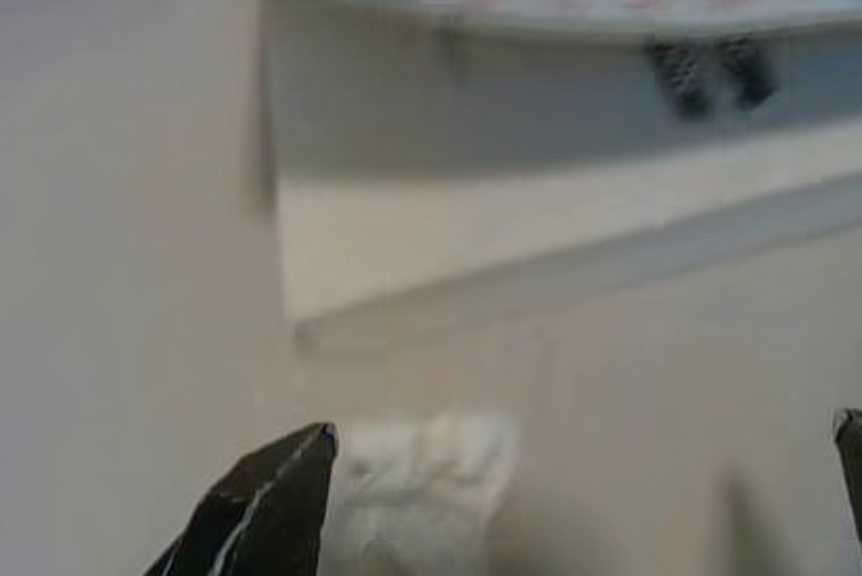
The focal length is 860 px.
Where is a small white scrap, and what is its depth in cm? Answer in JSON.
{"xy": [417, 484], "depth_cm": 14.1}
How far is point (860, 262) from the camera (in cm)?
15.6
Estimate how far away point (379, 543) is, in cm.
13.7
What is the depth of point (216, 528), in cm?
8.0
